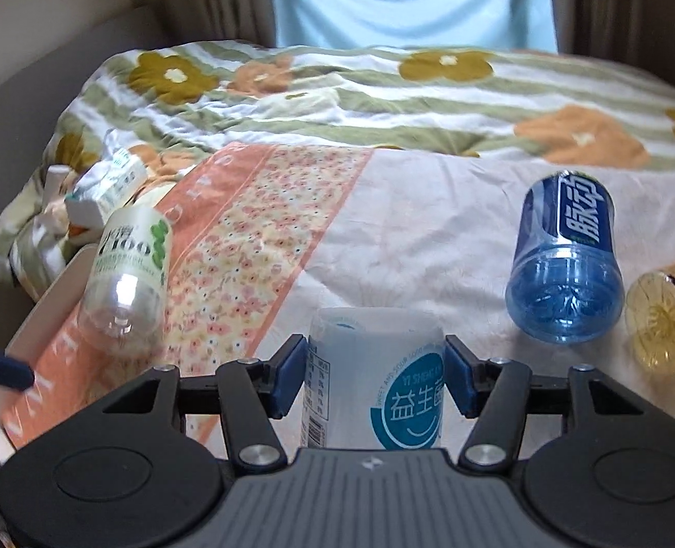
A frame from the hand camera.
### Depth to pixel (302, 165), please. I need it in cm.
I'd say 36.5 centimeters.

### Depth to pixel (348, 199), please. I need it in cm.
I'd say 31.2 centimeters.

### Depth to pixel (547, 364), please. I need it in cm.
I'd say 18.3 centimeters.

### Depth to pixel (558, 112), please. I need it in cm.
I'd say 67.1 centimeters.

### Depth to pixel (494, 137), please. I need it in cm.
I'd say 65.9 centimeters.

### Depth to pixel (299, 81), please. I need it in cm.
I'd say 99.1 centimeters.

